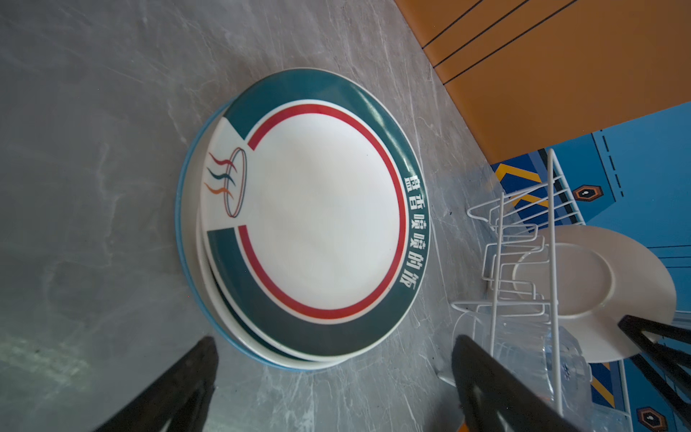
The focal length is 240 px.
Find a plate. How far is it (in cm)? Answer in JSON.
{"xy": [315, 216], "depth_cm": 19.9}
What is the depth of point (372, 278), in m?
0.21
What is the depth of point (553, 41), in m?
0.35
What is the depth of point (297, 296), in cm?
17.0
